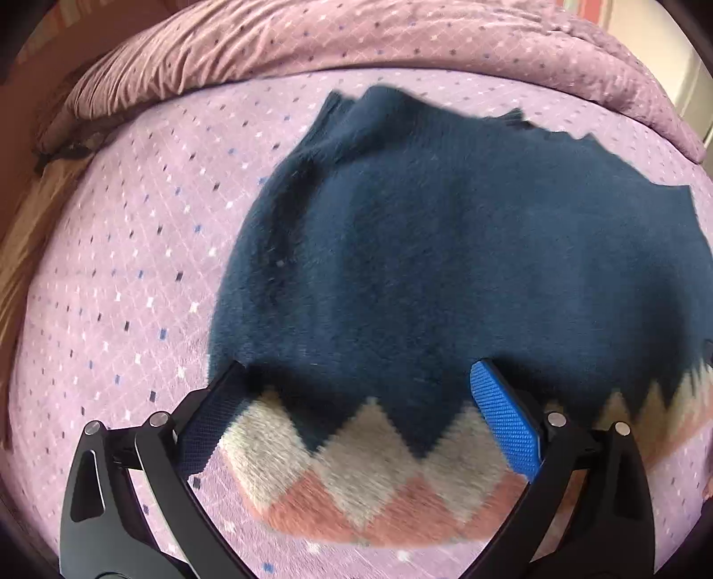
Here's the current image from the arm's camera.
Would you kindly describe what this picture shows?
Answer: A dark blue knitted garment with a cream and salmon diamond pattern lies on speckled pink bedding, with two black gripper fingers with blue pads in front of it.
what's the real distance the spot at pixel (460, 63) to the spot at pixel (404, 495)
A rough figure will do. Say it as you would aloud.
Answer: forty-eight centimetres
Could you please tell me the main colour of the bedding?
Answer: The bedding is mainly a light pinkish purple.
In three-dimensional space, how far apart are the bed sheet at pixel (125, 285) and the sweater at pixel (446, 250)? A rough figure will do. Say it as you would aloud.
Answer: twenty-seven centimetres
Work out how far the spot at pixel (469, 419) is from the camera's viewpoint. A rough figure will do. Say it as you would aloud.
Answer: ten centimetres
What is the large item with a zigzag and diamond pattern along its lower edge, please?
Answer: It appears to be a knitted garment, such as a sweater.
